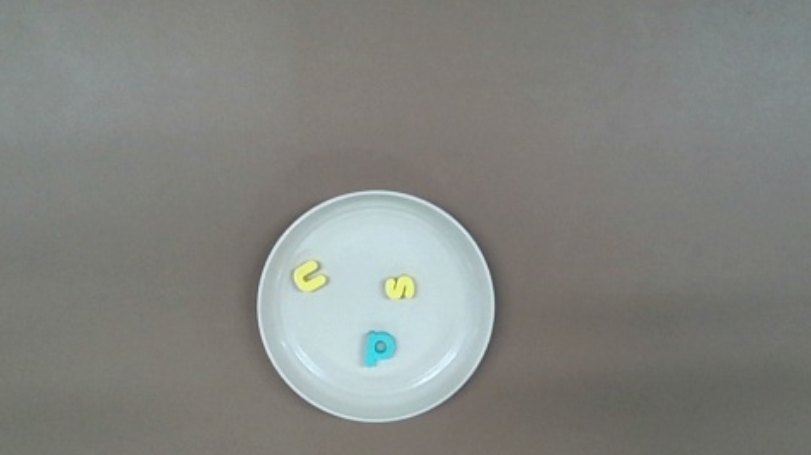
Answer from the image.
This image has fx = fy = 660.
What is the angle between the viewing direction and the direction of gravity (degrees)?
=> 5
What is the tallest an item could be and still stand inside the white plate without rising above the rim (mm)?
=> 14
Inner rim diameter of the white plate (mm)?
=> 186
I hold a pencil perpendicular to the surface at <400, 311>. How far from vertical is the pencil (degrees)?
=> 1
